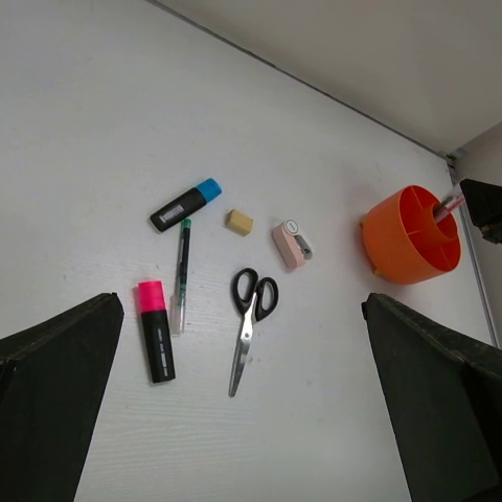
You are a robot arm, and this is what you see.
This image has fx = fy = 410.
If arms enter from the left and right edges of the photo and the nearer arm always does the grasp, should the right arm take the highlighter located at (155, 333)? no
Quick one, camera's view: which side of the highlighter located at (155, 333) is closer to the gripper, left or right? right
